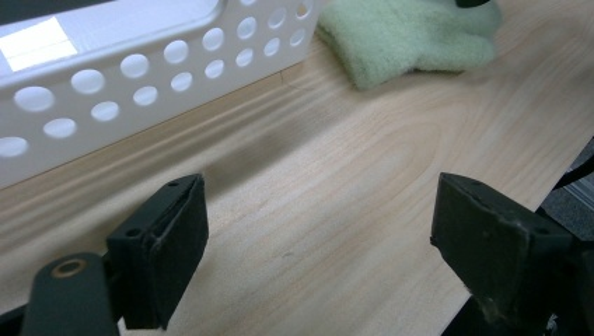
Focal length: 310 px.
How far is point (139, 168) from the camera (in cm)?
12.3
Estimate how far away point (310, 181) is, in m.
0.14
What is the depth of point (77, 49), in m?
0.15
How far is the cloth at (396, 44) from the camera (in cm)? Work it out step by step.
True size ≈ 10.3 cm
Edges: (328, 44), (493, 44)
Size in pixels = 493 - 328 = 165 px
Distance = focal length · true size / size in pixels = 310 · 10.3 / 165 = 19.4 cm
